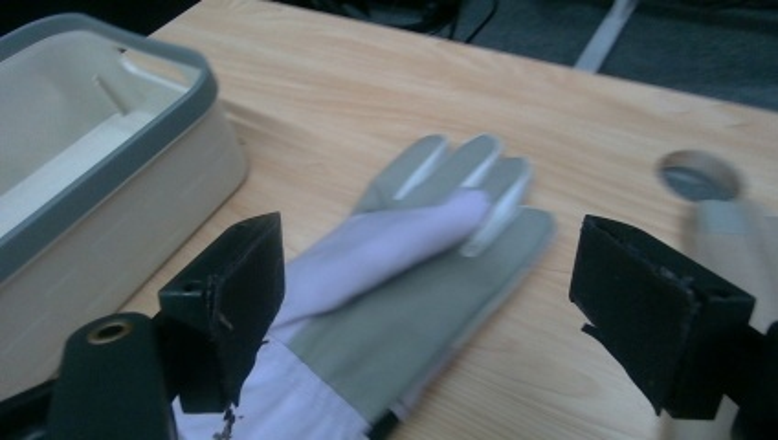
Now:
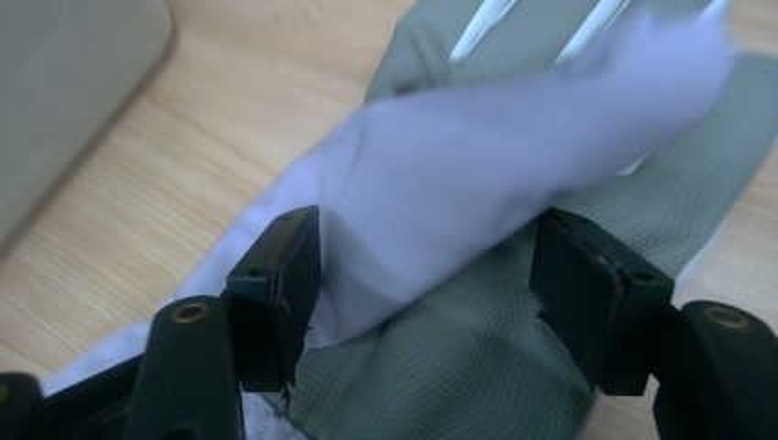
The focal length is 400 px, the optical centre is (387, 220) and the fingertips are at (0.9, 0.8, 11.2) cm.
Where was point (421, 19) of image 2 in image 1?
[383, 179]
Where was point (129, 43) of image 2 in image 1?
[226, 179]
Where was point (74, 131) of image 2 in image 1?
[190, 224]
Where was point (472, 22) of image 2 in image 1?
[408, 183]
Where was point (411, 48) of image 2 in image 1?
[376, 193]
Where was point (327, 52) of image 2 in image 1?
[333, 188]
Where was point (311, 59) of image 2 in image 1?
[323, 192]
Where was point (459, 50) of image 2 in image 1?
[401, 195]
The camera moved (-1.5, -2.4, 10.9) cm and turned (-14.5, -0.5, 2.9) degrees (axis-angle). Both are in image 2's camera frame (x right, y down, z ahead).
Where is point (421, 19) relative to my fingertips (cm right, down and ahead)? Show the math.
Match in image 1: (383, 179)
Lens distortion: small
Corrected for the turn = (383, 179) rotated by (14.5, 0.5, -2.9) degrees = (381, 72)
Shift in y = 72 − 19 = 53 px
Pixels from centre = 72 − 220 = -148 px
Depth = (focal length × move down − pixels from centre × move ahead) / shift = (400 × (-2.4) − (-148) × 10.9) / 53 = (-960 − (-1613.2)) / 53 = 653.2 / 53 = 12.3 cm
Right of the camera = (x − centre x) × depth / focal length = (421 − 387) × 12.3 / 400 = 1.0 cm
Down from the camera = (y − centre y) × depth / focal length = (19 − 220) × 12.3 / 400 = -6.2 cm
Offset = (right, down, depth) − fingertips = (1.0, -6.2, 12.3) − (0.9, 0.8, 11.2) = (0.1, -7.0, 1.1) cm
Is that point where the fingertips would close? no
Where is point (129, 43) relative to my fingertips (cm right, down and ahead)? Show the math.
Match in image 1: (226, 179)
Lens distortion: small
Corrected for the turn = (226, 179) rotated by (14.5, 0.5, -2.9) degrees = (216, 81)
Shift in x = 216 − 129 = 87 px
Pixels from centre = 216 − 387 = -171 px
Depth = (focal length × move right − pixels from centre × move ahead) / shift = (400 × (-1.5) − (-171) × 10.9) / 87 = (-600 − (-1863.9)) / 87 = 1263.9 / 87 = 14.5 cm
Right of the camera ≈ -9.5 cm
Down from the camera ≈ -6.5 cm
Offset = (right, down, depth) − fingertips = (-9.5, -6.5, 14.5) − (0.9, 0.8, 11.2) = (-10.4, -7.3, 3.3) cm
Is that point where the fingertips would close? no
